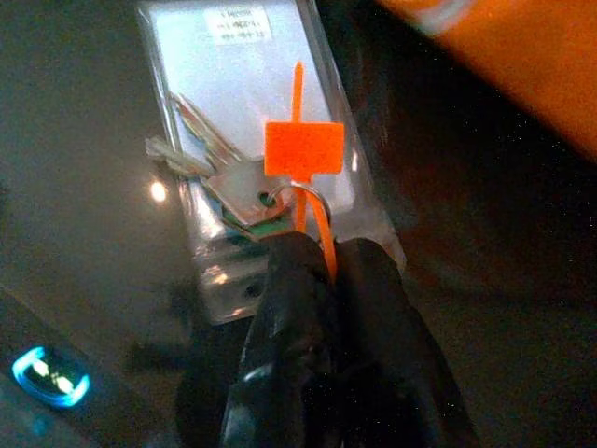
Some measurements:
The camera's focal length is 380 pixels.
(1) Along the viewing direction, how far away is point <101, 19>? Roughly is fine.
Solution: 123 mm.
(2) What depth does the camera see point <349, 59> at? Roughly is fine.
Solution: 139 mm.
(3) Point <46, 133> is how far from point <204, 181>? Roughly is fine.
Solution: 53 mm.
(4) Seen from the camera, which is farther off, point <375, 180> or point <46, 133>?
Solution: Point <375, 180>.
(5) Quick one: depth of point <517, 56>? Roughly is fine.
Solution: 102 mm.
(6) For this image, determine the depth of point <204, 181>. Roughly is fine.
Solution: 105 mm.
